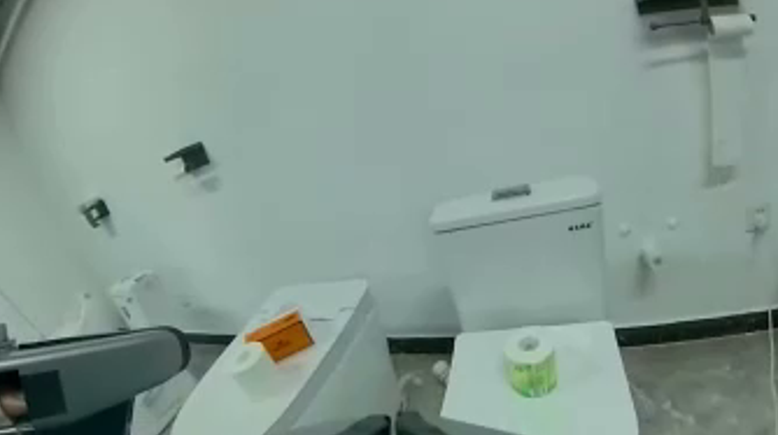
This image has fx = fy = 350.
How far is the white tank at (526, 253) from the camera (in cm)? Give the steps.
Real size ≈ 35.5 cm
Edge pixels: (439, 261), (602, 247)
Apparent size = √((602 − 439)² + (261 − 247)²) = 164 px
Depth = focal length × real size / apparent size = 350 × 35.5 / 164 = 75.8 cm
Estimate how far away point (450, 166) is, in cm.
105.4
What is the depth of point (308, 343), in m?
0.880
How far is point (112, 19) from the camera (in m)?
1.207
